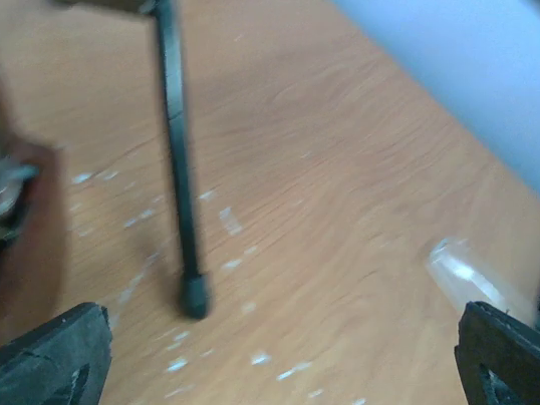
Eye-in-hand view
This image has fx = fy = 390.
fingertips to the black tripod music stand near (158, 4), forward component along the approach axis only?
Approx. 0.124 meters
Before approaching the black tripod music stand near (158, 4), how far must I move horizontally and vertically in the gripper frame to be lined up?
0.057 meters to the left and 0.071 meters up
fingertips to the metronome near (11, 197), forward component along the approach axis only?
Approx. 0.051 meters
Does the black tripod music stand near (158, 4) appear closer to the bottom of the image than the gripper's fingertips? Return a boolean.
False
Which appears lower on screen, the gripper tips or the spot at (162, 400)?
The spot at (162, 400)
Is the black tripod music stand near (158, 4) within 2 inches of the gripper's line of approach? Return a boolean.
False
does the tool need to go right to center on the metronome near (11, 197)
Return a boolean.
False
